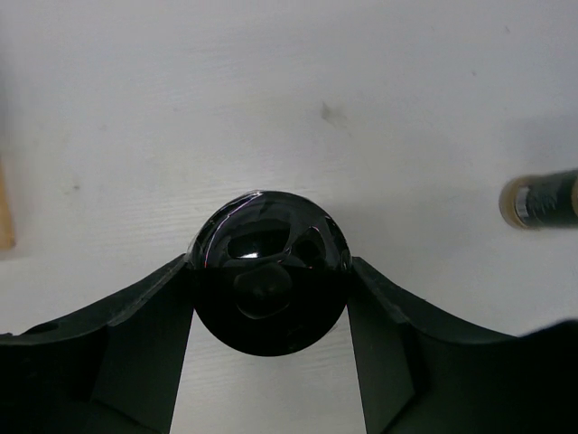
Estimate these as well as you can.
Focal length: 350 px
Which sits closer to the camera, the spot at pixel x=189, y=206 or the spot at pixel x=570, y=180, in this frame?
the spot at pixel x=570, y=180

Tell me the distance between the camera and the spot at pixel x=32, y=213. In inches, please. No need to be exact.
about 10 in

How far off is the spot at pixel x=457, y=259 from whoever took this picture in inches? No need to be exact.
about 10 in

